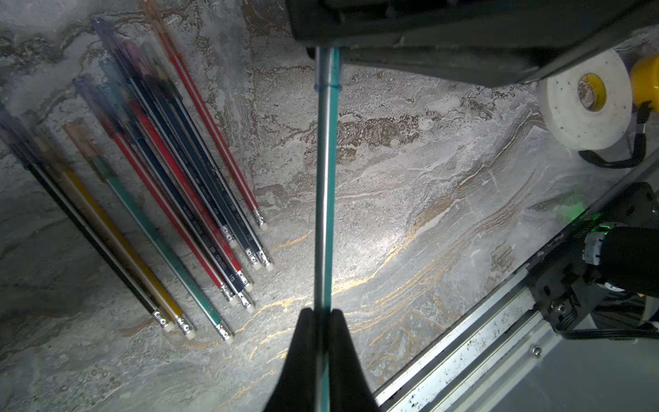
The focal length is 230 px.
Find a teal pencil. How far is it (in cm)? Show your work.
Pixel: (74, 130)
Opposite edges: (70, 124), (229, 342)
Apparent size = sqrt((229 - 70)**2 + (342 - 124)**2) = 270 px
True size ~ 20.2 cm
Depth = focal length * true size / apparent size = 230 * 20.2 / 270 = 17.2 cm
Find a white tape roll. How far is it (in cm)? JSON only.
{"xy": [587, 129], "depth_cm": 25.6}
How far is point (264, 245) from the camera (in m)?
0.201
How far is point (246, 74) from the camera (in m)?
0.201
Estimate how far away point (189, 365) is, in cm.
18.8
